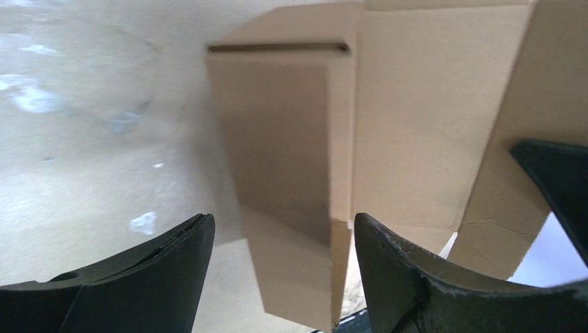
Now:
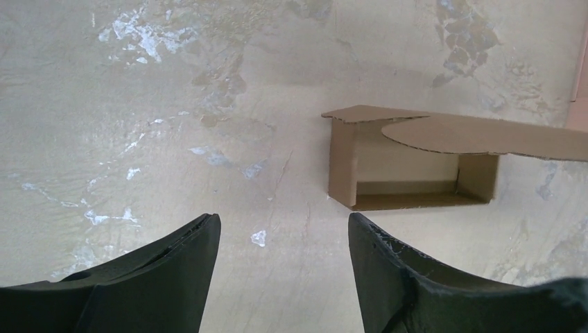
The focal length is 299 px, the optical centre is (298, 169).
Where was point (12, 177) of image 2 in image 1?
out of view
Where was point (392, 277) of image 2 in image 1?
on the gripper
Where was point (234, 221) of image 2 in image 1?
[98, 204]
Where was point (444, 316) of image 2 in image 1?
on the gripper
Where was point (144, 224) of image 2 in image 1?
out of view
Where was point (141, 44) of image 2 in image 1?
out of view
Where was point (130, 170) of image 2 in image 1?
out of view
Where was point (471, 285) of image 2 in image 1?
on the gripper
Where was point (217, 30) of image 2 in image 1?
out of view
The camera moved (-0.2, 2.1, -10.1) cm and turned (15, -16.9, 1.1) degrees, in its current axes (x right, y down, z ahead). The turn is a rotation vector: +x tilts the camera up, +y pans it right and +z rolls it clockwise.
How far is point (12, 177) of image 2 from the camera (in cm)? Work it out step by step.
In image 1: out of view, so can't triangulate
Estimated depth ≈ 23.6 cm
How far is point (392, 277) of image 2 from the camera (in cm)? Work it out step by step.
In image 1: it moves with the camera, so can't triangulate
Estimated depth ≈ 8.1 cm
